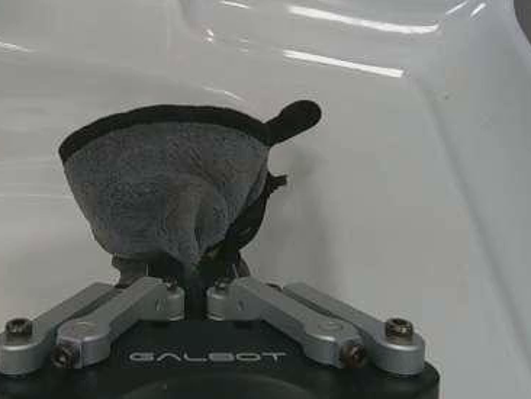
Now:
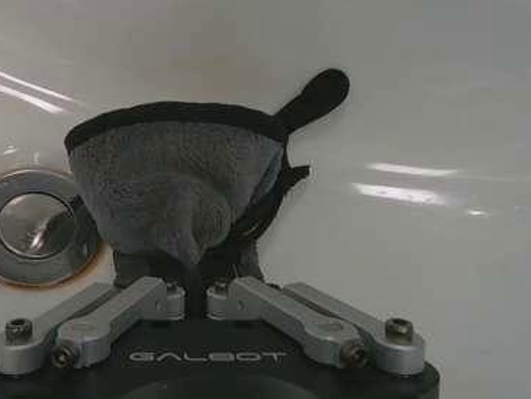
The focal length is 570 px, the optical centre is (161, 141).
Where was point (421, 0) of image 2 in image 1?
[84, 85]
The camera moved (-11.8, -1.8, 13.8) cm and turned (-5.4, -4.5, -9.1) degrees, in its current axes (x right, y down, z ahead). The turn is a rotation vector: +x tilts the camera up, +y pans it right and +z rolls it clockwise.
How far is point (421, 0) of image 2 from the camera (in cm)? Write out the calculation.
In image 1: (84, 85)
Lens distortion: small
Corrected for the turn = (84, 85) rotated by (5.4, 4.5, 9.1) degrees = (142, 23)
Parallax in x = 142 - 421 = -279 px
Pixels from centre = 142 - 161 = -19 px
Depth = (focal length × move right - pixels from centre × move ahead) / parallax = (570 × (-11.8) - (-19) × 13.8) / (-279) = (-6726 - (-262.2)) / (-279) = -6463.8 / (-279) = 23.2 cm
